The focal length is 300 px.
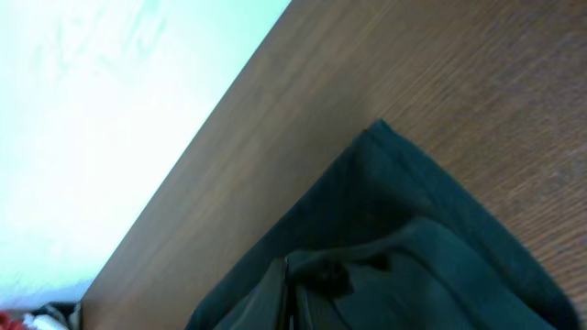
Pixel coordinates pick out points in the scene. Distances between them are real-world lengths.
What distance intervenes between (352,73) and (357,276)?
0.174 metres

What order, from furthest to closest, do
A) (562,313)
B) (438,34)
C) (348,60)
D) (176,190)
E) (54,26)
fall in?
(176,190)
(54,26)
(348,60)
(438,34)
(562,313)

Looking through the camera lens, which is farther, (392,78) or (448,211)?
(392,78)

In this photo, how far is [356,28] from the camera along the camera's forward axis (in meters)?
0.283

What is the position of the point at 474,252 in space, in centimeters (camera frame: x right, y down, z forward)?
(10.8, 5.2, 17.3)

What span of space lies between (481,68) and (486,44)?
17 millimetres

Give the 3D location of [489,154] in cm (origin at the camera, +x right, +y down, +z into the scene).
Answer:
(12.1, -0.6, 18.1)

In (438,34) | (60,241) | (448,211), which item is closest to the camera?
(448,211)

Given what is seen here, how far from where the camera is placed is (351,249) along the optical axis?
23.2 centimetres

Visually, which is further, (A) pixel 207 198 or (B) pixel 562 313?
(A) pixel 207 198

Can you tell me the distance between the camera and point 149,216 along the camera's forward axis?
0.527 meters

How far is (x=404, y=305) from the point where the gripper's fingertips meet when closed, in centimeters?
13.9

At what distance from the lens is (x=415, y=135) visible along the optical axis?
217mm

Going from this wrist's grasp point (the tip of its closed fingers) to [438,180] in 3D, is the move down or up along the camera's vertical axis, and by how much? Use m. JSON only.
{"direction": "up", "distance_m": 0.024}

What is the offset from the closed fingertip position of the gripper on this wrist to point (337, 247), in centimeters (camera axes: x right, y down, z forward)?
(3.8, 3.3, 14.6)

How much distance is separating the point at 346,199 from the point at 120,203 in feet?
1.522

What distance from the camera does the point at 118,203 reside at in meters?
0.537

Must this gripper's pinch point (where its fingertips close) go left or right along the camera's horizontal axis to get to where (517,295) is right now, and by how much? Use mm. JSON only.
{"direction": "right", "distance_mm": 120}

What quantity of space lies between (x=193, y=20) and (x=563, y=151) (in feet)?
1.207

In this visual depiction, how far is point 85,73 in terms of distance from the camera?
355 mm

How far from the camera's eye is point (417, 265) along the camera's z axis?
19.4 centimetres

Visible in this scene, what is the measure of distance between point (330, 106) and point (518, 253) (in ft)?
0.595

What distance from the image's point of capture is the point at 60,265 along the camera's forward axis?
607 mm

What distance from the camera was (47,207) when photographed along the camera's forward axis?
48.4 centimetres

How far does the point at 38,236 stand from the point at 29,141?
0.753ft

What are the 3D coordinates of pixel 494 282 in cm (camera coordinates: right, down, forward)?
(11.4, 6.6, 16.4)
